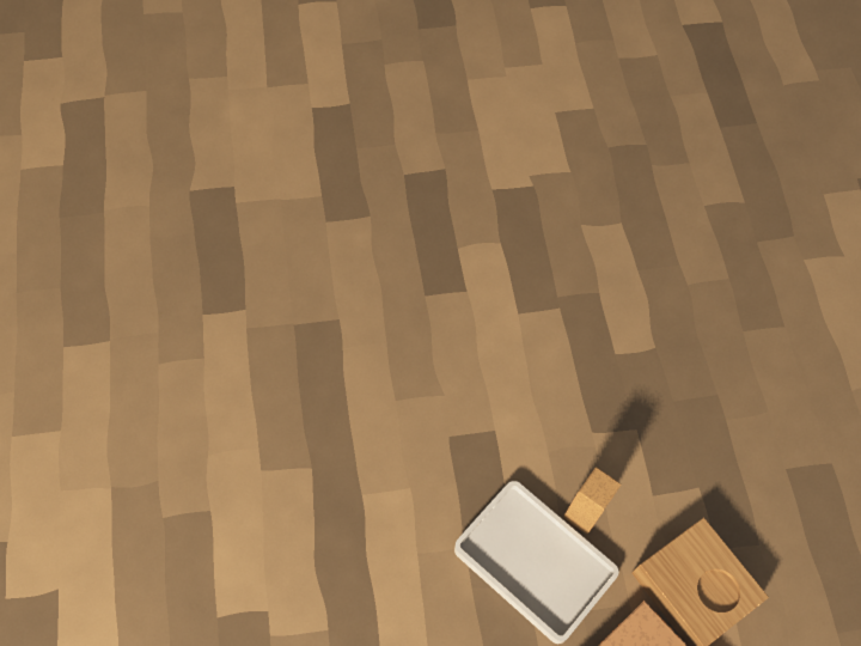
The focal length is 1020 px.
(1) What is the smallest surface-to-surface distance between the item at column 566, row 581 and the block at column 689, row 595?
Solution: 0.01 m
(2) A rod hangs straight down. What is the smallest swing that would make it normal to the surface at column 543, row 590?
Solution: 0°
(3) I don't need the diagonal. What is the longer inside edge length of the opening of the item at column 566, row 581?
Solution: 0.09 m
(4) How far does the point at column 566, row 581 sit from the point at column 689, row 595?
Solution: 0.08 m
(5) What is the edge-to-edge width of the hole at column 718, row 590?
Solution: 0.03 m
